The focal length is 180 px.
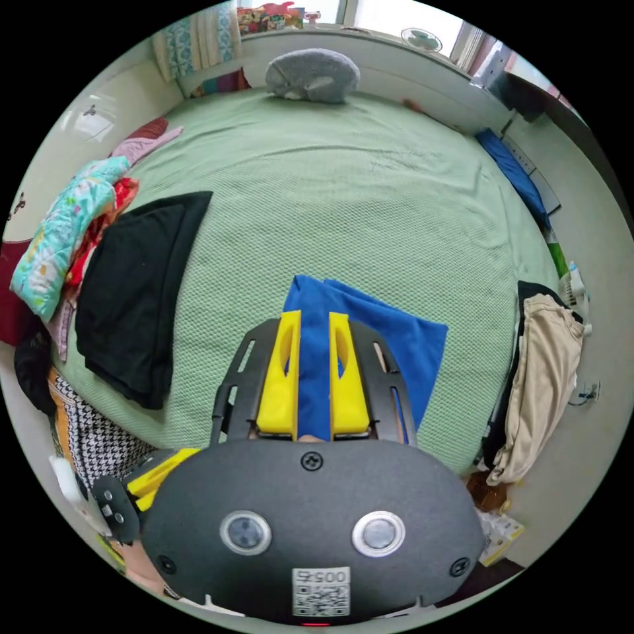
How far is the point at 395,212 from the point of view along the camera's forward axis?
0.299 meters

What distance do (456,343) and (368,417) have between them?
28.0cm

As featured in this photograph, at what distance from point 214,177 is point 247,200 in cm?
13.4

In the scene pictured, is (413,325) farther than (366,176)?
No

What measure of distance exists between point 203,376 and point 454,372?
0.393 m

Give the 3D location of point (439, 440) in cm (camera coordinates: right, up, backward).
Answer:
(19.5, -19.4, -22.2)

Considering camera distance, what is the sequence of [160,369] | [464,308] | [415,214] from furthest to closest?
[415,214] > [464,308] > [160,369]

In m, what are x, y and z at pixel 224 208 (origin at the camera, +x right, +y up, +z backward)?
(-0.177, 0.209, -0.281)

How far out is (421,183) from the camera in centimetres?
32.2

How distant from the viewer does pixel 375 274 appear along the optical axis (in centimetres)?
27.2

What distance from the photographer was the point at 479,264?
11.18 inches

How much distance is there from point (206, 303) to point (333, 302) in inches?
7.59

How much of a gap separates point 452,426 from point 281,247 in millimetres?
406

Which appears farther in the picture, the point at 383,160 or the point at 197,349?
the point at 383,160

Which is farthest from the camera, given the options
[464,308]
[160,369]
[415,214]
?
[415,214]

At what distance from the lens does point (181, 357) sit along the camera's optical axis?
0.241 meters

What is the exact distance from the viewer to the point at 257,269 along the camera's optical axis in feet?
0.871

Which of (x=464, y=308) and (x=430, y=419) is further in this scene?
(x=464, y=308)

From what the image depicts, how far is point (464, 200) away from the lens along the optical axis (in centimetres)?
32.9

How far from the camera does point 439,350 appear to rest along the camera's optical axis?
23.9cm

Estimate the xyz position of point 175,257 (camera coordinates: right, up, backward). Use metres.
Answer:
(-0.234, 0.102, -0.235)

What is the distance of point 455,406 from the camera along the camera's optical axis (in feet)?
0.766

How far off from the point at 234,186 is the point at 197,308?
0.256 meters
